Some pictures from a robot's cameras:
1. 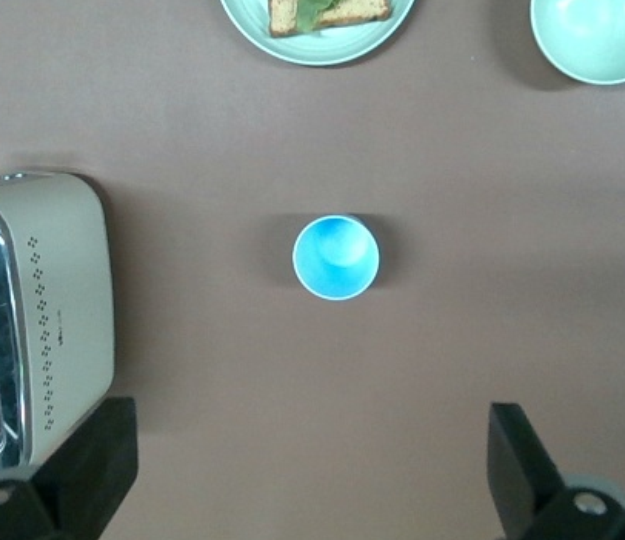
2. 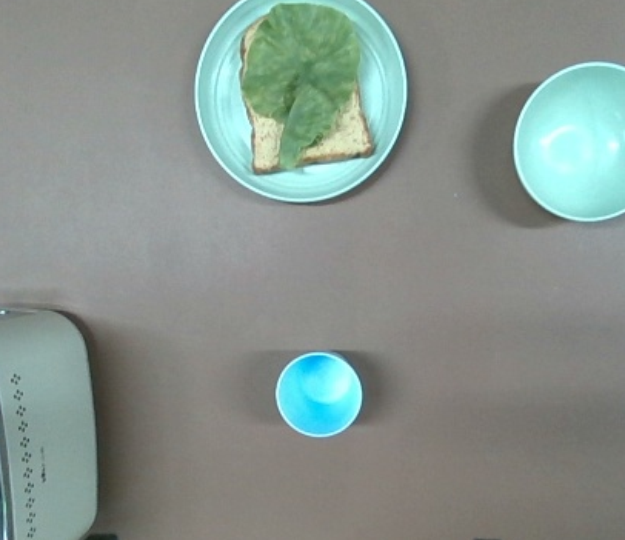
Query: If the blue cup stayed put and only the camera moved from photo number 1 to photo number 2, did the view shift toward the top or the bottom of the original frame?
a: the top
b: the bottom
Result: a
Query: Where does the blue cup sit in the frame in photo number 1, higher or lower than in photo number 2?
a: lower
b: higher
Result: b
